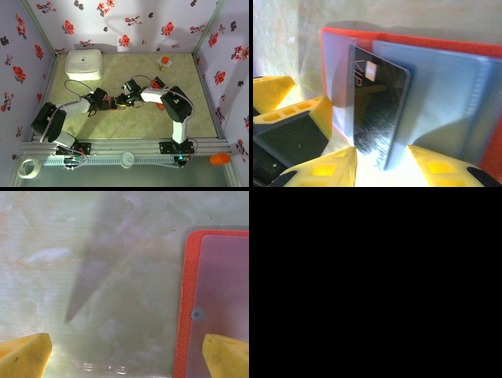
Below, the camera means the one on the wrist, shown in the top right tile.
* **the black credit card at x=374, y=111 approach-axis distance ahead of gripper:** 2.3 centimeters
